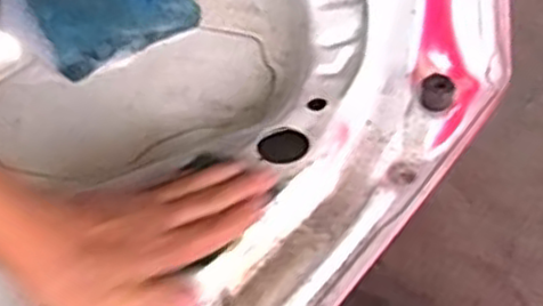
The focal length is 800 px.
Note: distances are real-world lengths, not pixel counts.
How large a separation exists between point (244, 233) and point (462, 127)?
0.183 m

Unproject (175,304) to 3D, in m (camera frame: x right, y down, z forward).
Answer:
(-0.051, 0.081, 0.429)

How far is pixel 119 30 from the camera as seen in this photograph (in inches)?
24.13

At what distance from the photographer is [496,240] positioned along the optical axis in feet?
3.939

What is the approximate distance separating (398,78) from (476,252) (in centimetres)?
68.9

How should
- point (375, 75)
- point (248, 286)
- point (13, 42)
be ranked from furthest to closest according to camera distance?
point (13, 42)
point (375, 75)
point (248, 286)

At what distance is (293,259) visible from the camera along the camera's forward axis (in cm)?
48.2

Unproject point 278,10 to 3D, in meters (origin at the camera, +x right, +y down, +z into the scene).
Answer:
(0.007, -0.117, 0.665)

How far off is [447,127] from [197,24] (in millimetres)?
229

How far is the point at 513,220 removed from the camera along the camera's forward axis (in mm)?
1227

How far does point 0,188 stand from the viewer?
1.276 feet

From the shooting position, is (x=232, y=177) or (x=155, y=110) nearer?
(x=232, y=177)

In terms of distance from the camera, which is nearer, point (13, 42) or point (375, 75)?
point (375, 75)

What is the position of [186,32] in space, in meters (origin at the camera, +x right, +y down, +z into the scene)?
(-0.068, -0.098, 0.661)

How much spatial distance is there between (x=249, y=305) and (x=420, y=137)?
0.574 feet

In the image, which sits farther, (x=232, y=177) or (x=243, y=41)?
(x=243, y=41)

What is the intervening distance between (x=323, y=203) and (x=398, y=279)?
26.65 inches

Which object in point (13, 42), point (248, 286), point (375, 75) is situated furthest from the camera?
point (13, 42)

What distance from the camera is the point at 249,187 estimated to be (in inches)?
19.02

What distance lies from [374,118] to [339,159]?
0.048 m

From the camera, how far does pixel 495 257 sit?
118.2 cm

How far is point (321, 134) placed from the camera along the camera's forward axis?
21.05 inches

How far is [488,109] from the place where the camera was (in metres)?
0.571
